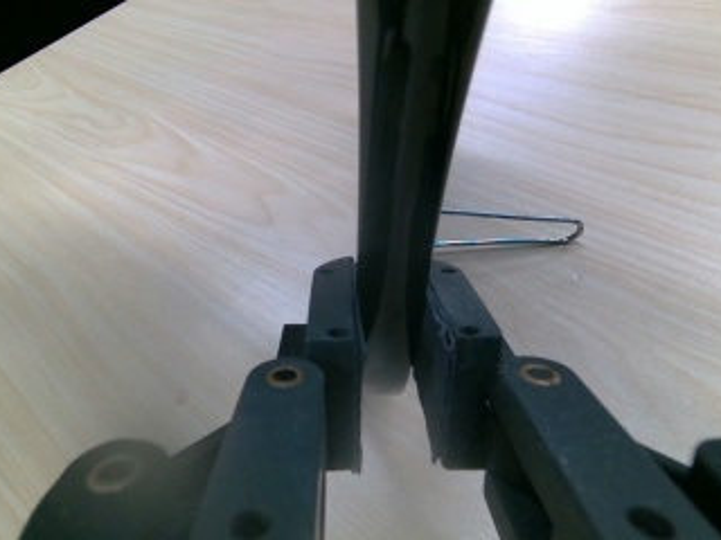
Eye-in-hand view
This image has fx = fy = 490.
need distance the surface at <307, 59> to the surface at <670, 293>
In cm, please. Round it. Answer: Somewhere around 26 cm.
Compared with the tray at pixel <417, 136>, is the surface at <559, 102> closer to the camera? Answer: no
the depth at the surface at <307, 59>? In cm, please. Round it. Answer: About 34 cm from the camera.
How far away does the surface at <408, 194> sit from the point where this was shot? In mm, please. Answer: Maybe 73 mm.
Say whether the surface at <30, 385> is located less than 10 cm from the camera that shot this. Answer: no
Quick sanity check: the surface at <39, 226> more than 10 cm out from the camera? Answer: yes
